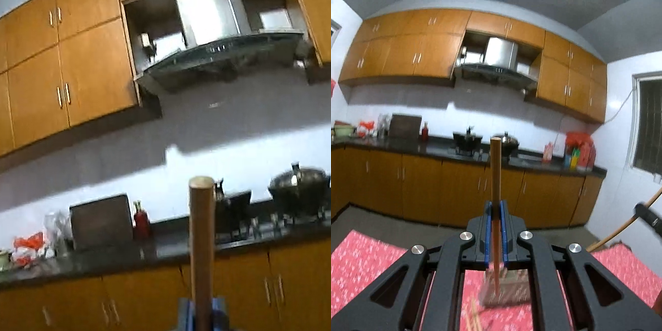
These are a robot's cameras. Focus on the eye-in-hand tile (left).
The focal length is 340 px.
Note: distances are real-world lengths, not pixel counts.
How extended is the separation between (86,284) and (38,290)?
1.032 ft

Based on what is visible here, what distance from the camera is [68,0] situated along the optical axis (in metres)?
1.827

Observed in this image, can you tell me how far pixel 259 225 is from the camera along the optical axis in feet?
4.850

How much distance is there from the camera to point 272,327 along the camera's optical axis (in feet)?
4.160

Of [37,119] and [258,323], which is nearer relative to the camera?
[258,323]

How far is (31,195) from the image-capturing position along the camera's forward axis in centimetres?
230.1

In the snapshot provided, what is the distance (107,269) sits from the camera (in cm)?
148.0

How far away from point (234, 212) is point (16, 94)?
145.1 centimetres

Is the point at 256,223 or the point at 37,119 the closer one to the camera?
the point at 256,223

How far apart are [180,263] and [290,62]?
126.3 cm

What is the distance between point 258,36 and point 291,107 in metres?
0.546

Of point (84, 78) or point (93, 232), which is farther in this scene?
point (93, 232)

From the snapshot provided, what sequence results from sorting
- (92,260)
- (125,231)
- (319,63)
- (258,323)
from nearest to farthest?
(258,323) < (319,63) < (92,260) < (125,231)

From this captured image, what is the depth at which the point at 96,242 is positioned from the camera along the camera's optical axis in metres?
2.047

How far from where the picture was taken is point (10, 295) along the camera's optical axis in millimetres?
1650

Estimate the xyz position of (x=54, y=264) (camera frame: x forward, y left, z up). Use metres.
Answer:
(1.812, 0.648, -0.545)

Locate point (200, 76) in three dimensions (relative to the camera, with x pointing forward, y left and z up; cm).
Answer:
(179.0, -17.9, 48.9)

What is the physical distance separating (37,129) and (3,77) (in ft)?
1.605

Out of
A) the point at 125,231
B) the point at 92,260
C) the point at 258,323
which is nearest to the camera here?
the point at 258,323

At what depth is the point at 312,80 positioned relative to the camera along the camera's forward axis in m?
1.753

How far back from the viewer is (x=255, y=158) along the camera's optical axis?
73.74 inches

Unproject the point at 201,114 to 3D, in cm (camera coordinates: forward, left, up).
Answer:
(197.8, -20.4, 30.3)

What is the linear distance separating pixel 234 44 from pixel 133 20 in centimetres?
68.1
